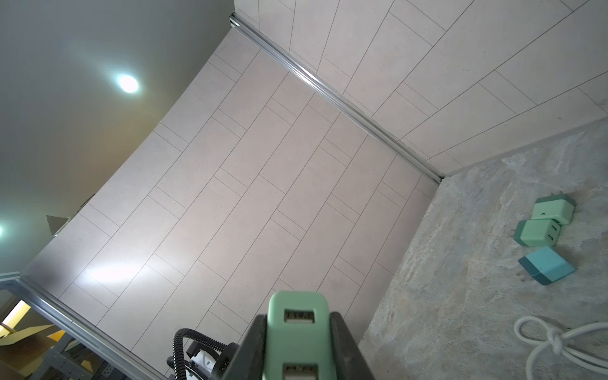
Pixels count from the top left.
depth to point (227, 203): 0.732 m
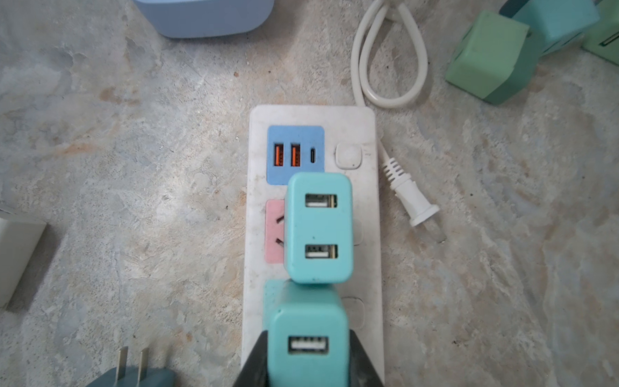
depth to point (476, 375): 0.161 m
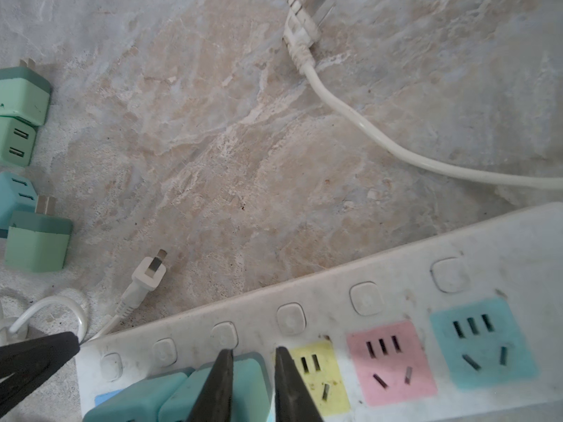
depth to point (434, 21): 0.200 m
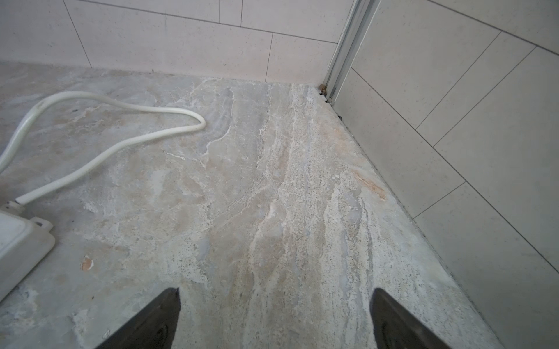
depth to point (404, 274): 0.212 m
